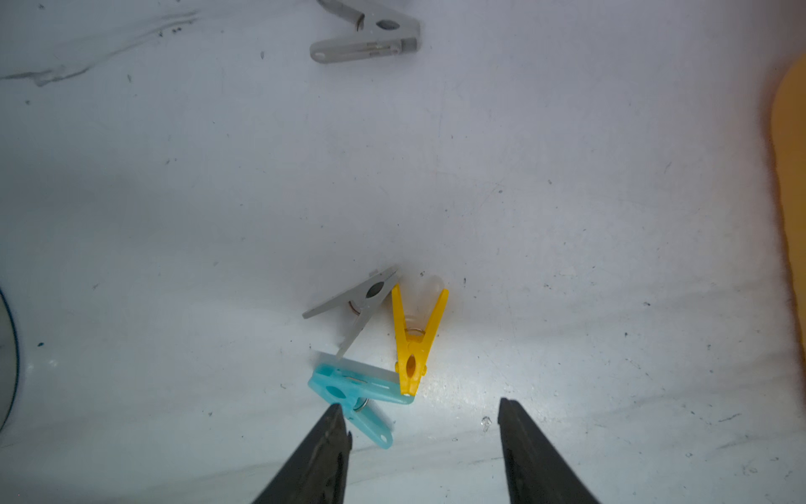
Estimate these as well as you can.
Operator: My fingers vs the grey peg located at 365,300: how far apart, left to right?
Options: 2.6 cm to the right | 2.6 cm to the left
Robot: 2.6 cm to the left
Operator: How far does the TCP still need to travel forward to reach the level of the grey peg located at 365,300?
Options: 9.2 cm | 6.1 cm
Robot: 6.1 cm
